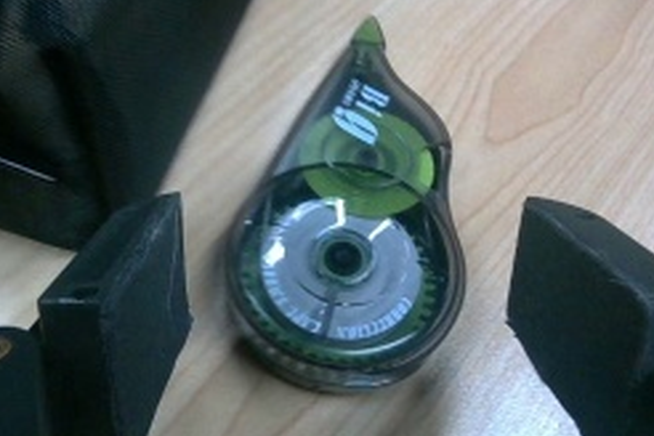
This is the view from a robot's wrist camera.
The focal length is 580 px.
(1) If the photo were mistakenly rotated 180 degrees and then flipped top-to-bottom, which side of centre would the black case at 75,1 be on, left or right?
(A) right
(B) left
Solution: (A) right
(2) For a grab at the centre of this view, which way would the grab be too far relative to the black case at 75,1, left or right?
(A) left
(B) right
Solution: (B) right
